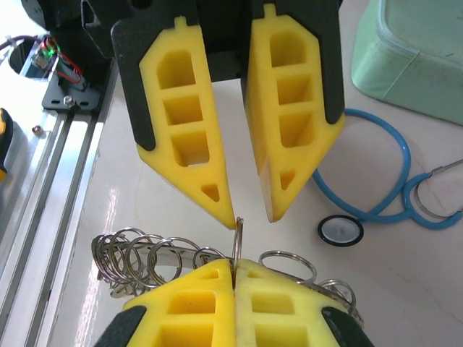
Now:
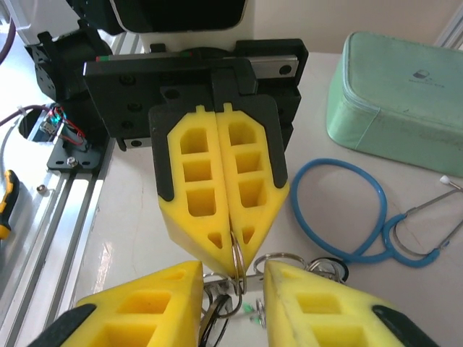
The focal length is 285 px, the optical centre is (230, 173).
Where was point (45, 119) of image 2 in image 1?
[36, 52]
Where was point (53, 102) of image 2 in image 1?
[45, 32]
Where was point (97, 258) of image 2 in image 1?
[98, 205]
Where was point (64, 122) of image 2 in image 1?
[58, 56]
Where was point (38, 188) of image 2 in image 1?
[34, 129]
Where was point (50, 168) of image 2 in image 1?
[45, 108]
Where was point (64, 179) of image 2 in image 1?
[62, 120]
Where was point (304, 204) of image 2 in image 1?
hidden
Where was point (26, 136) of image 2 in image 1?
[18, 71]
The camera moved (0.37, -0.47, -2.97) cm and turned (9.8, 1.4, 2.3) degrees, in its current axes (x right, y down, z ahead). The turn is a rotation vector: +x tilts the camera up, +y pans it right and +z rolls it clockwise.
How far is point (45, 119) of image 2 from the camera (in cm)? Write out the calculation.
Same point in image 1: (36, 52)
Lens distortion: small
Corrected for the turn = (36, 52) rotated by (-9.8, -1.4, -2.3) degrees = (33, 112)
Parallax in x = 33 - 45 = -12 px
Pixels from centre = 33 - 230 = -197 px
Depth = (focal length · move right - pixels from centre · move ahead) / parallax = (285 · 0.37 - (-197) · (-2.97)) / (-12) = (105.45 - 585.09) / (-12) = -479.64 / (-12) = 40.0 cm
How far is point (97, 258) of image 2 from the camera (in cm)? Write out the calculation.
Same point in image 1: (98, 205)
Lens distortion: small
Corrected for the turn = (98, 205) rotated by (-9.8, -1.4, -2.3) degrees = (87, 262)
Parallax in x = 87 - 97 = -10 px
Pixels from centre = 87 - 230 = -143 px
Depth = (focal length · move right - pixels from centre · move ahead) / parallax = (285 · 0.37 - (-143) · (-2.97)) / (-10) = (105.45 - 424.71) / (-10) = -319.26 / (-10) = 31.9 cm
